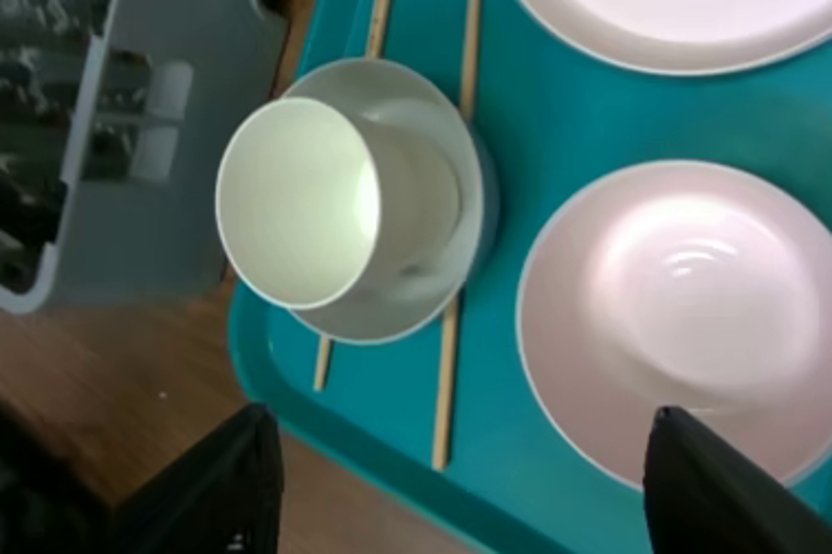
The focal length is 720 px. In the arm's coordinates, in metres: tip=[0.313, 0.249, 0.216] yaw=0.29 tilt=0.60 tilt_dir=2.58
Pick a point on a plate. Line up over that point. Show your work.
Plate: at (694, 304)
Spot straight below the gripper: (676, 277)
Offset right in the picture ≈ 0.007 m
Offset up in the picture ≈ -0.011 m
Picture right, in the arm's axes = (cos(yaw), sin(yaw)) = (cos(0.29), sin(0.29)) = (0.958, 0.286)
Picture up, in the arm's axes = (-sin(yaw), cos(yaw)) = (-0.286, 0.958)
Move = offset right × picture right + offset up × picture up = 0.007 × (0.958, 0.286) + (-0.011) × (-0.286, 0.958) = (0.010, -0.009) m
Target = tip + move = (0.313, 0.249) + (0.010, -0.009) = (0.323, 0.240) m
Length of the move = √(0.010² + (-0.009)²) = 0.013 m
Already lined up (within 0.02 m)? 0.013 < 0.02, so yes
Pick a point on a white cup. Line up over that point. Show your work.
White cup: at (337, 185)
Spot straight below the gripper: (676, 277)
Offset right in the picture ≈ -0.106 m
Offset up in the picture ≈ 0.035 m
Picture right, in the arm's axes = (cos(yaw), sin(yaw)) = (cos(0.29), sin(0.29)) = (0.958, 0.286)
Picture up, in the arm's axes = (-sin(yaw), cos(yaw)) = (-0.286, 0.958)
Move = offset right × picture right + offset up × picture up = -0.106 × (0.958, 0.286) + 0.035 × (-0.286, 0.958) = (-0.112, 0.003) m
Target = tip + move = (0.313, 0.249) + (-0.112, 0.003) = (0.201, 0.252) m
Length of the move = √((-0.112)² + 0.003²) = 0.112 m
Already lined up (within 0.02 m)? 0.112 ≥ 0.02, so no
